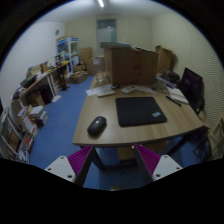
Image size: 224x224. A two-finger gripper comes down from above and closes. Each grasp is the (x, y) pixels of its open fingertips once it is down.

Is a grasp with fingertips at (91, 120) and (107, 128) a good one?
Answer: Yes

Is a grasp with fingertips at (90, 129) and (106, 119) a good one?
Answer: No

